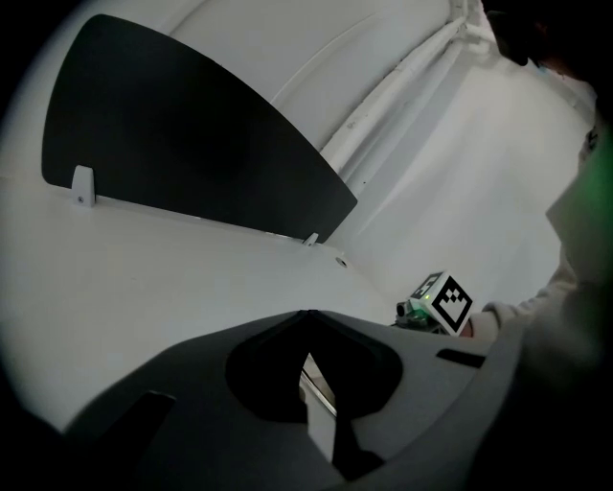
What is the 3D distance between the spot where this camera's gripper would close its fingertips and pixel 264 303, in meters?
0.158

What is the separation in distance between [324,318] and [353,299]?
42.3 cm

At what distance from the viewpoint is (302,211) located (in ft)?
1.369

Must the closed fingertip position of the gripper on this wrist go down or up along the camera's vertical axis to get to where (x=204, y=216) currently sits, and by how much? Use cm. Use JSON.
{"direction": "up", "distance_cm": 10.9}

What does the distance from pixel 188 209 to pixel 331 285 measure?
16.61 inches

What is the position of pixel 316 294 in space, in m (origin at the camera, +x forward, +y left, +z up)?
(0.354, -0.023, -0.128)

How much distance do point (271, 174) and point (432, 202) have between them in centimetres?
84.2

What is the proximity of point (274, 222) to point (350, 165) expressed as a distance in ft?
1.387

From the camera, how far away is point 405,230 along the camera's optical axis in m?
0.711

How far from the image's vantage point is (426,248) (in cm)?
65.1

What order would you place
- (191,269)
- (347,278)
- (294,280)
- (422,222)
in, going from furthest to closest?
(422,222) > (347,278) > (294,280) > (191,269)

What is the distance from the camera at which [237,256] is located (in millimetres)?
273

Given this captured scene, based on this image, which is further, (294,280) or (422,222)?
(422,222)

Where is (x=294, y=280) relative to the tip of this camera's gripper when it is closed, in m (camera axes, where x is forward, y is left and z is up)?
(0.231, 0.039, -0.034)

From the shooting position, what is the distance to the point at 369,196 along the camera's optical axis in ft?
2.658

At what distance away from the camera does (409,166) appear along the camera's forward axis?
687 mm

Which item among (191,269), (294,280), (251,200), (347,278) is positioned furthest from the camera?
(347,278)

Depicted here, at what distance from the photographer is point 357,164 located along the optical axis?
55.8 centimetres

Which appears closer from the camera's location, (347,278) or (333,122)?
(333,122)

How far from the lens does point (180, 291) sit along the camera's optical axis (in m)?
0.151

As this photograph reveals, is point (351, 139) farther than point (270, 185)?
Yes

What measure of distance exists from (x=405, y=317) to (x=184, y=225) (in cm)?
40.7

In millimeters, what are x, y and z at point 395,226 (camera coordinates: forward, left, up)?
(741, -493, 99)

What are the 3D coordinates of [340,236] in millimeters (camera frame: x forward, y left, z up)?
(898, -208, 50)

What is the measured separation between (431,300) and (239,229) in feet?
1.294

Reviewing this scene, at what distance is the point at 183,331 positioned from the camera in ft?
0.394

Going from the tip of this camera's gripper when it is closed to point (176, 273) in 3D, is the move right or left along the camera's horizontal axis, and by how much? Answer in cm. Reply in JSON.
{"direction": "left", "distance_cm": 19.3}
